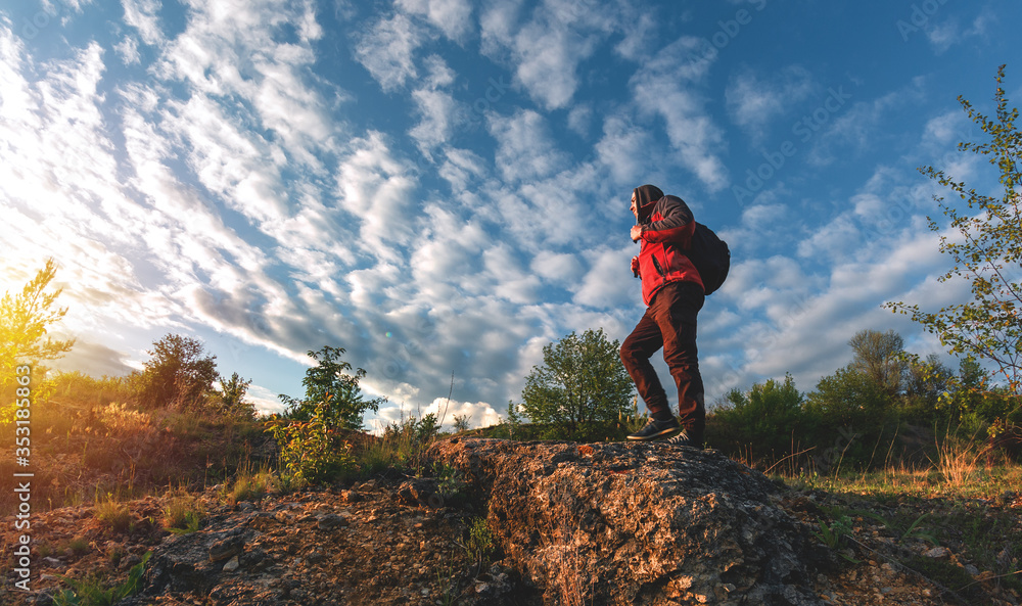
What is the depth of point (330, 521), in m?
3.93
